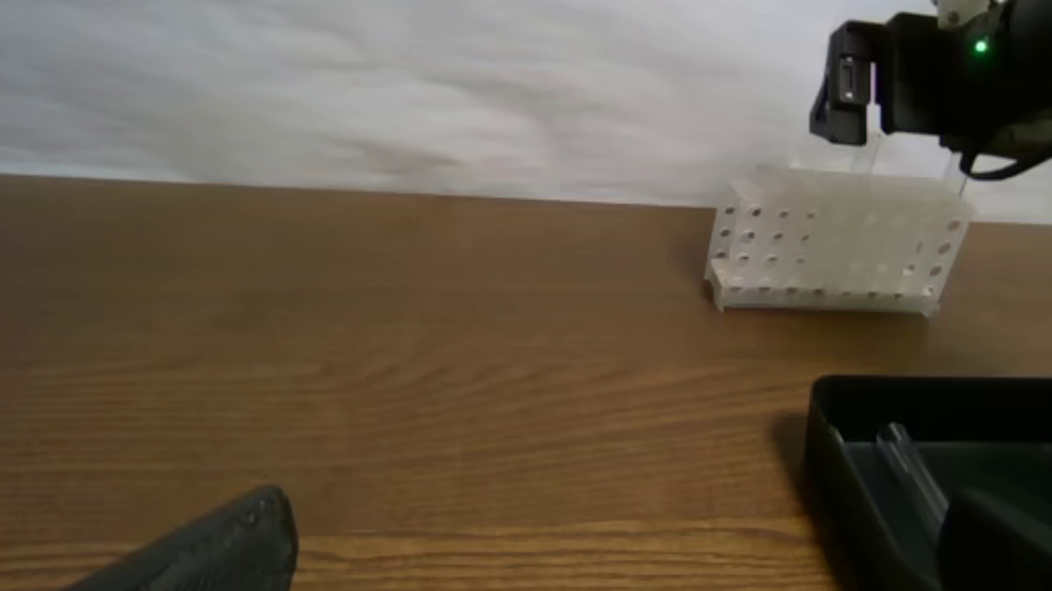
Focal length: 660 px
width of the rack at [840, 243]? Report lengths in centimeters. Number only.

10.4

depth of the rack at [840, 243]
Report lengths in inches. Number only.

19.1

